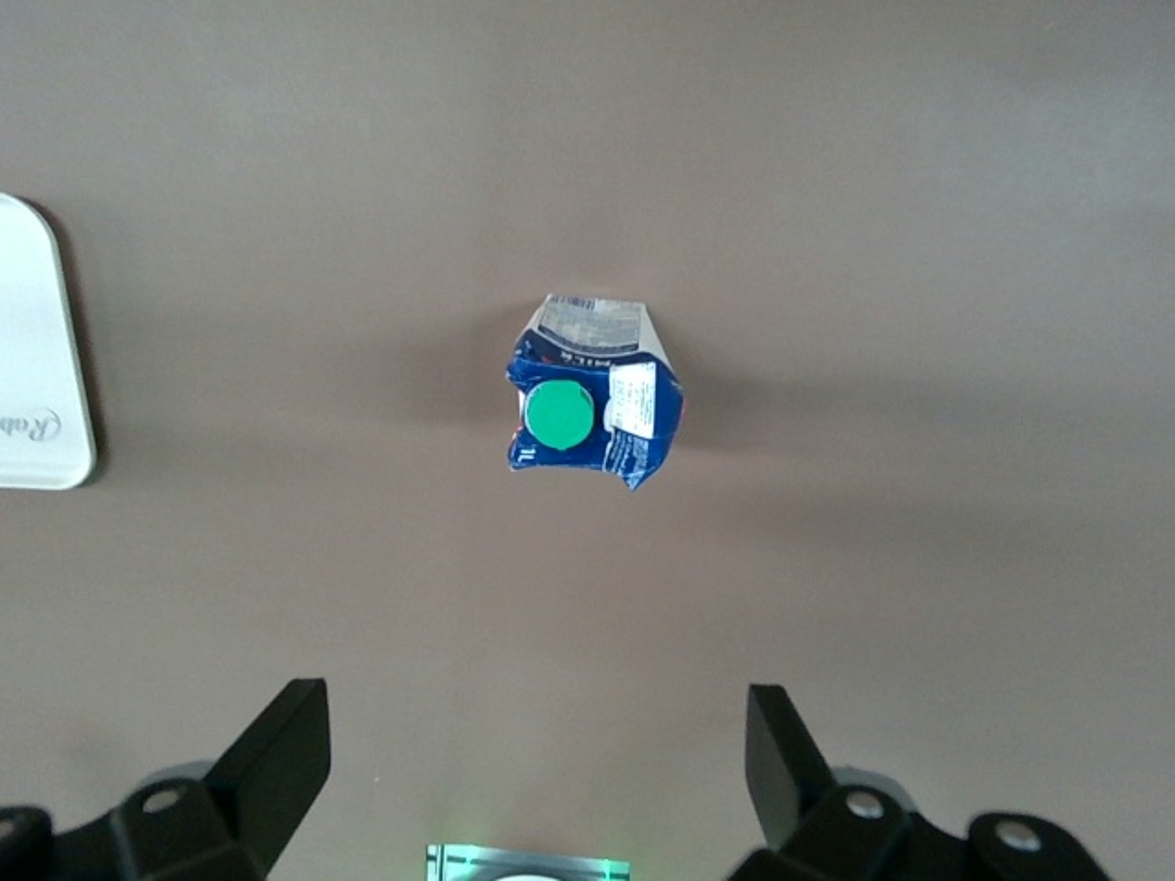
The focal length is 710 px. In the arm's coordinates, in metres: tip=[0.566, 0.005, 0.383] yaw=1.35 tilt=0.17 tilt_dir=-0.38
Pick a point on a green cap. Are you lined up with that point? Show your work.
Green cap: at (560, 412)
Going straight down, the gripper lands at: (575, 460)
Error right in the picture ≈ -0.006 m
Error up in the picture ≈ 0.024 m
Picture right, in the arm's axes = (cos(yaw), sin(yaw)) = (cos(1.35), sin(1.35)) = (0.219, 0.976)
Picture up, in the arm's axes = (-sin(yaw), cos(yaw)) = (-0.976, 0.219)
Move = error right · picture right + error up · picture up = -0.006 · (0.219, 0.976) + 0.024 · (-0.976, 0.219) = (-0.025, -0.001) m
Goal = tip + move = (0.566, 0.005) + (-0.025, -0.001) = (0.541, 0.004) m
Distance to move = √((-0.025)² + (-0.001)²) = 0.025 m
Lined up (within 0.02 m)? 0.025 ≥ 0.02, so no
